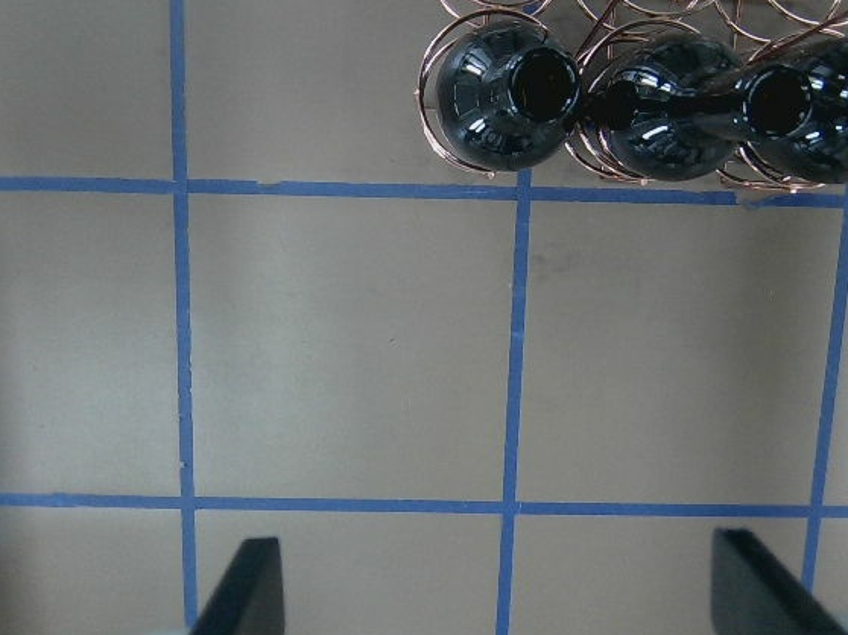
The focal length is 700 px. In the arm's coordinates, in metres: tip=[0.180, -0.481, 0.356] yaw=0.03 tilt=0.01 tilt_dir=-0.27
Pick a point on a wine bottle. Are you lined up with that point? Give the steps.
Wine bottle: at (508, 87)
Going straight down, the gripper lands at: (454, 322)
Gap right in the picture ≈ 0.015 m
Gap up in the picture ≈ 0.121 m
Picture right, in the arm's axes = (cos(yaw), sin(yaw)) = (cos(0.03), sin(0.03)) = (1.000, 0.030)
Picture up, in the arm's axes = (-sin(yaw), cos(yaw)) = (-0.030, 1.000)
Move = gap right * picture right + gap up * picture up = 0.015 * (1.000, 0.030) + 0.121 * (-0.030, 1.000) = (0.011, 0.121) m
Goal = tip + move = (0.180, -0.481) + (0.011, 0.121) = (0.191, -0.360) m
Distance to move = sqrt(0.011^2 + 0.121^2) = 0.121 m
Lined up (within 0.02 m)? 0.121 >= 0.02, so no
